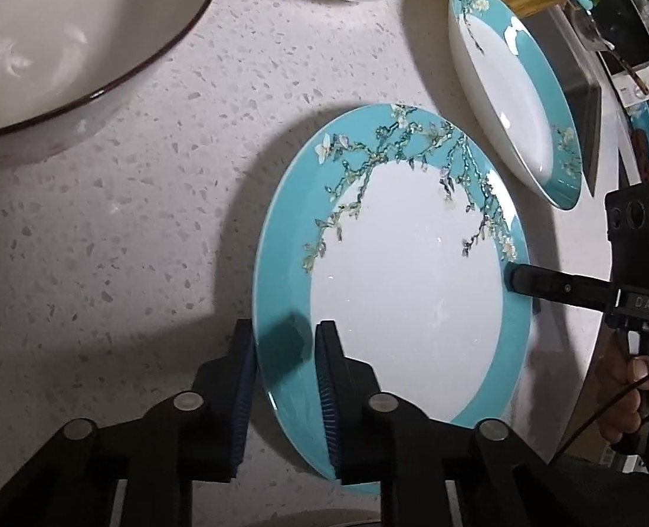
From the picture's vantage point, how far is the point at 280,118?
14.6 cm

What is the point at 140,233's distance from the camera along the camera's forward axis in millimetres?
113

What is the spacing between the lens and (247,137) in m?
0.137

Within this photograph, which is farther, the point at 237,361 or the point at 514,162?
the point at 514,162

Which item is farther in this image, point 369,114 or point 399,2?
point 399,2

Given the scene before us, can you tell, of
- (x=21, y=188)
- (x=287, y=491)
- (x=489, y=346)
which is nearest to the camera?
(x=21, y=188)

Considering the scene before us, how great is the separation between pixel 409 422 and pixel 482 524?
0.091ft

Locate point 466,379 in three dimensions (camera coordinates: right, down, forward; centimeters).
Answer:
(7.8, 6.3, 18.2)

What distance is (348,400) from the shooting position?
81mm

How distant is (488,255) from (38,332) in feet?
0.729

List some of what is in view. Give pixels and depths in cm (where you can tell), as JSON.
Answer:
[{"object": "speckled counter", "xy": [62, 245], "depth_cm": 9.8}, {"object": "brown-rimmed bowl", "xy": [20, 9]}]

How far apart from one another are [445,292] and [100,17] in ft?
0.661

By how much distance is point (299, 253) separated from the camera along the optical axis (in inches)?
5.18

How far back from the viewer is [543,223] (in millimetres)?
274

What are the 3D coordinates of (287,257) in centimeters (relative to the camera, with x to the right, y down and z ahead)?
(-1.3, -0.2, 12.7)

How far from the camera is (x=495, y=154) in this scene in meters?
0.236

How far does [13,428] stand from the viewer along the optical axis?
80 millimetres

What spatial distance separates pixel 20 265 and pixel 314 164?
0.370 feet
